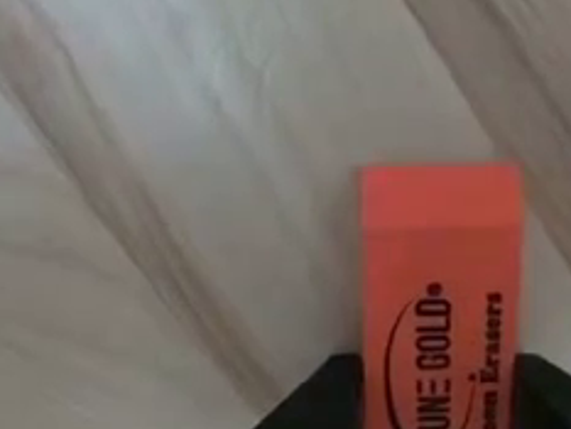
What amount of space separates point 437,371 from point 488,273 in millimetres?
13

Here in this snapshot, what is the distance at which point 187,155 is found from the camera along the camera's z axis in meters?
0.09

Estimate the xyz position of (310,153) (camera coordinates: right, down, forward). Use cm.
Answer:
(0.3, -0.7, 9.1)

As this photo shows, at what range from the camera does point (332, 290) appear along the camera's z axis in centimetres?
9.5

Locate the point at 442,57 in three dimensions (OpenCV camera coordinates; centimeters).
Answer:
(1.8, -1.8, 8.9)

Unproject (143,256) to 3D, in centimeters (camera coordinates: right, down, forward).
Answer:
(-1.6, 0.5, 9.5)

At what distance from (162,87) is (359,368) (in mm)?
40

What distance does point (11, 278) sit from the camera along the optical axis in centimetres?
9.6

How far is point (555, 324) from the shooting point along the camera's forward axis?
96 millimetres

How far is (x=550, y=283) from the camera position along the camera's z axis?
95 mm

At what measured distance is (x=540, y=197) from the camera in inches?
3.63

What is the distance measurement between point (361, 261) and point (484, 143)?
0.02m

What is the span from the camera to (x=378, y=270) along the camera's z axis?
89 mm

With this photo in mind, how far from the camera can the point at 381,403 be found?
0.302 ft

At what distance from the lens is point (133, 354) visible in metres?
0.10

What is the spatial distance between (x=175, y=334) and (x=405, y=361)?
0.092ft

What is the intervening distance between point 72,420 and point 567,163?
68 millimetres
